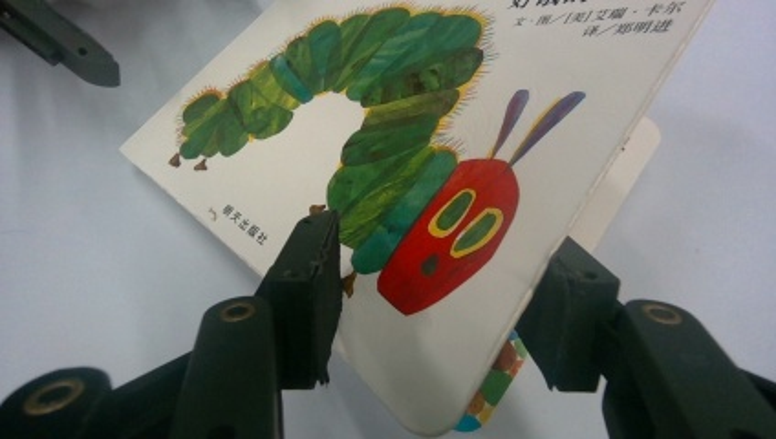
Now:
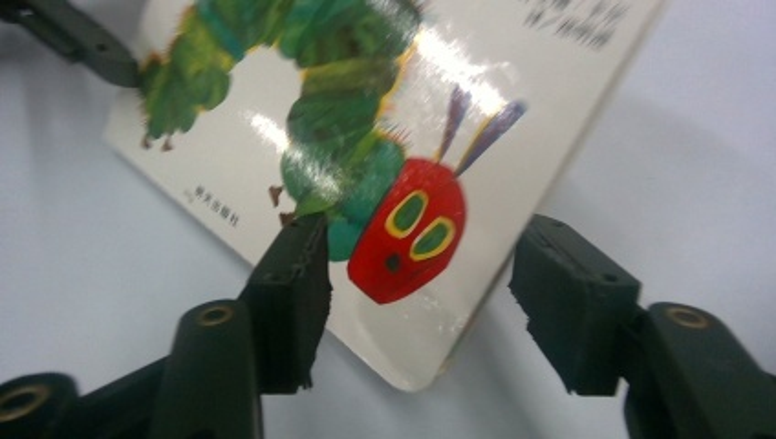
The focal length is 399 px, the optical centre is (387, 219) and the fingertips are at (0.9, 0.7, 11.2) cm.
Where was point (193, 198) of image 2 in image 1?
[218, 216]
